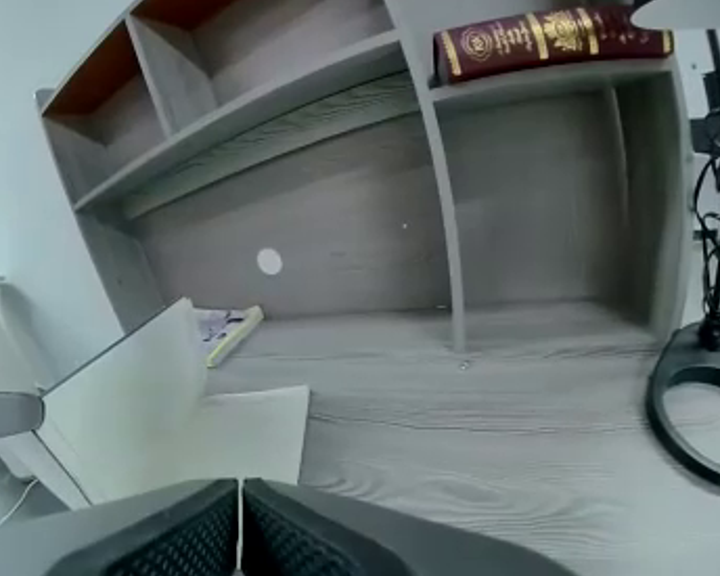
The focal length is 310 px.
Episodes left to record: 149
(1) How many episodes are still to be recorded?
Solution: 149 episodes
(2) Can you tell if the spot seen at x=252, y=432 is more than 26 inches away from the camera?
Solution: no
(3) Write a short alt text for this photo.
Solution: Robot gripper facing a grey wooden desk with shelves
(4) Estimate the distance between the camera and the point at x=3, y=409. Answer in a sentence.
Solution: The camera is 3.5 inches from the point at x=3, y=409.
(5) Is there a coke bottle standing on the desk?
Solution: No, there is no coke bottle on the desk.
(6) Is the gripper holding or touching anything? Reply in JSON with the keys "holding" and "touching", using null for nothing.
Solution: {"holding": null, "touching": null}
